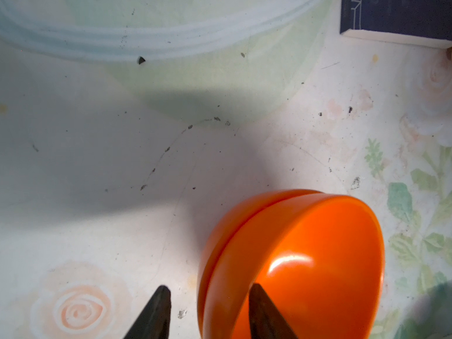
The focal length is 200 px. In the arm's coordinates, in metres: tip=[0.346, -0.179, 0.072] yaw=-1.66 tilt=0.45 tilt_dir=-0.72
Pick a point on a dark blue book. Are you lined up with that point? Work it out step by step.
Dark blue book: at (419, 16)
Going straight down, the gripper lands at: (209, 287)
Error right in the picture ~ 0.201 m
Error up in the picture ~ 0.170 m
Picture right, in the arm's axes = (cos(yaw), sin(yaw)) = (cos(-1.66), sin(-1.66)) = (-0.089, -0.996)
Picture up, in the arm's axes = (-sin(yaw), cos(yaw)) = (0.996, -0.089)
Move = error right * picture right + error up * picture up = 0.201 * (-0.089, -0.996) + 0.170 * (0.996, -0.089) = (0.151, -0.215) m
Target = tip + move = (0.346, -0.179) + (0.151, -0.215) = (0.497, -0.394) m
Length of the move = sqrt(0.151**2 + (-0.215)**2) = 0.263 m
Lined up (within 0.02 m)? 0.263 >= 0.02, so no
